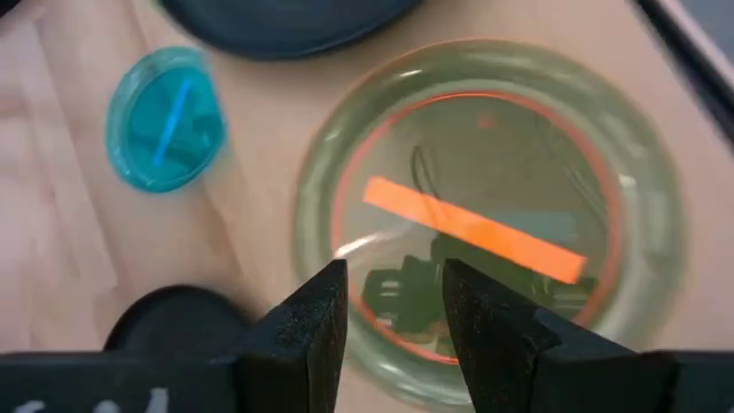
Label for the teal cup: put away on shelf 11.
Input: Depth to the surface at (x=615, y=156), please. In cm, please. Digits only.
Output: 14.8
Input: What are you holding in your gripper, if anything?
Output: Nothing, the fingers are open.
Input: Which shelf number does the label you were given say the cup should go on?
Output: Shelf 11.
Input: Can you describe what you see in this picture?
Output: Black gripper fingers are over a green plate with an orange strip on it, with a teal cup and dark round items nearby on a light brown surface.
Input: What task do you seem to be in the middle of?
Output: I seem to be reaching toward an orange strip lying on a plate, perhaps to pick it up.
